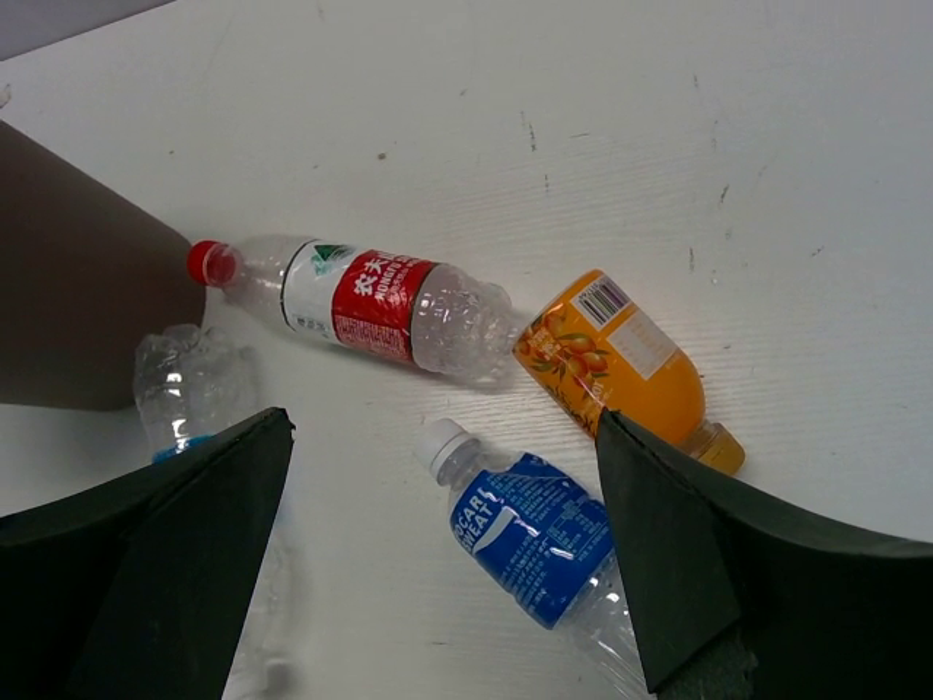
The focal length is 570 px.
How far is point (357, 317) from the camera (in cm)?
32.4
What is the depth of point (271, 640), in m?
0.358
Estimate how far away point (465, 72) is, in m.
0.409
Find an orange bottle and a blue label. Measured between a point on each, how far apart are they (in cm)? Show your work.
Orange bottle: pixel (594, 349), depth ~ 26.1 cm
Blue label: pixel (526, 521), depth ~ 26.4 cm
Gap across the image ~ 8.5 cm
Depth gap = 26.4 - 26.1 = 0.3 cm
Total distance = sqrt(gap across the image**2 + depth gap**2) = sqrt(8.5**2 + 0.3**2) = 8.5 cm
